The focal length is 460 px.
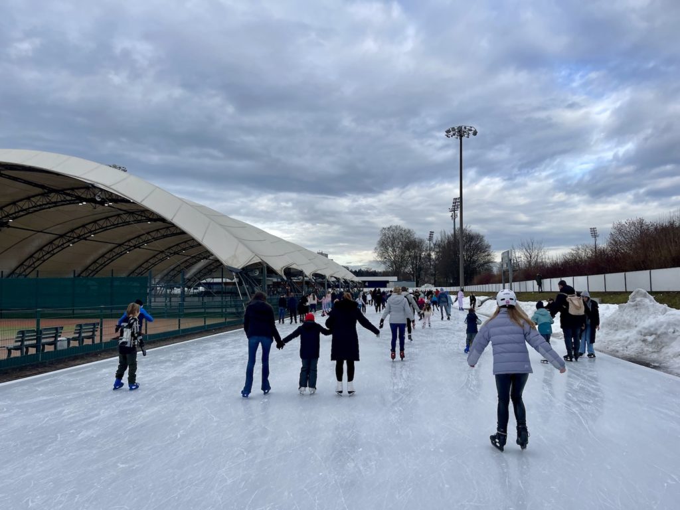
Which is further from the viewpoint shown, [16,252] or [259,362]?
[16,252]

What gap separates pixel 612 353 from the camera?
419 inches

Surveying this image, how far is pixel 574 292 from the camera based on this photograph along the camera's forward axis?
30.1ft

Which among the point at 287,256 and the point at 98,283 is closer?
the point at 98,283

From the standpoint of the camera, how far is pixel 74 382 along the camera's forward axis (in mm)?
7773

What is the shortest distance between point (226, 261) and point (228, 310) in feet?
7.43

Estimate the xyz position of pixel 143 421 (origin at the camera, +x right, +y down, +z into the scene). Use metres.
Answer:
(-2.29, 1.94, 5.40)

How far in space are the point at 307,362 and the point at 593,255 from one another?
34.4 metres

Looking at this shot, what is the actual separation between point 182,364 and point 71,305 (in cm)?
1321

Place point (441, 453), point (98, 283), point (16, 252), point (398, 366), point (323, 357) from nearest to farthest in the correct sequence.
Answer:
1. point (441, 453)
2. point (398, 366)
3. point (323, 357)
4. point (98, 283)
5. point (16, 252)

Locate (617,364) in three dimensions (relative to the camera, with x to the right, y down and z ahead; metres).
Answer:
(5.46, 2.16, 9.12)

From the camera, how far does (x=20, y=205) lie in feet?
83.8

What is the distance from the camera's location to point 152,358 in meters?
10.6

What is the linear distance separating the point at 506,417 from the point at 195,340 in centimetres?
1196

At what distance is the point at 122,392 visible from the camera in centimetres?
702

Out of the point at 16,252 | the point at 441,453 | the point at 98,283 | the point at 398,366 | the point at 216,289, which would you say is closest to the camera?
the point at 441,453

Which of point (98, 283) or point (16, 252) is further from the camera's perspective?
point (16, 252)

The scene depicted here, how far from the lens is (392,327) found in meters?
9.68

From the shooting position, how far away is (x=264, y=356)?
6.61 metres

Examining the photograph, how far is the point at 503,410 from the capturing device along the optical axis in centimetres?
424

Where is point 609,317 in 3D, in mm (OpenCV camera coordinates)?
(7316, 1687, 12594)

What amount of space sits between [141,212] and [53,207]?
469cm

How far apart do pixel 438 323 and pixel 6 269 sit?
96.8 feet
